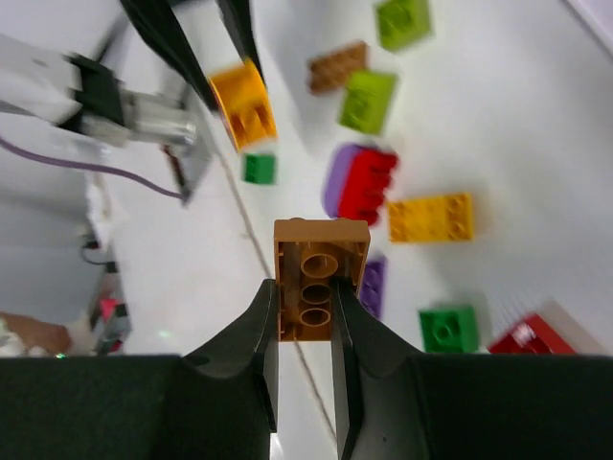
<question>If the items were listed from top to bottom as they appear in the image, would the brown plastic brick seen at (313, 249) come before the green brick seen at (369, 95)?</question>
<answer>No.</answer>
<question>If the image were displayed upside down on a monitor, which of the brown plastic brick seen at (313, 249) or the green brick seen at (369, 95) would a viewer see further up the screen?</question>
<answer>The brown plastic brick.</answer>
